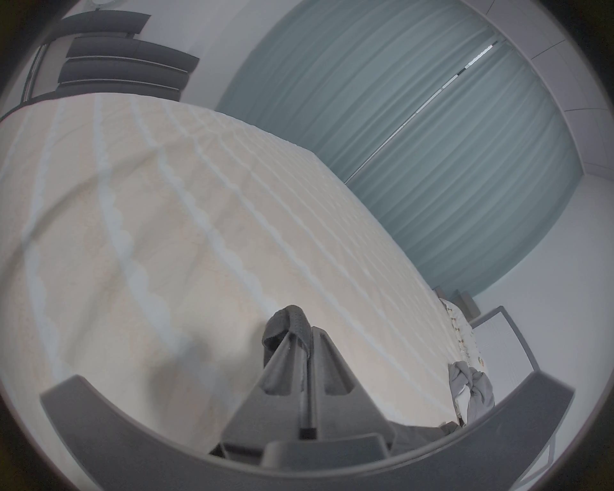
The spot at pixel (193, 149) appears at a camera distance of 20.1 cm.
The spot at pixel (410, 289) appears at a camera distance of 53.6 cm.
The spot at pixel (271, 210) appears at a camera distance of 24.3 cm.
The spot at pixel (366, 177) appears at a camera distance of 120.8 cm.
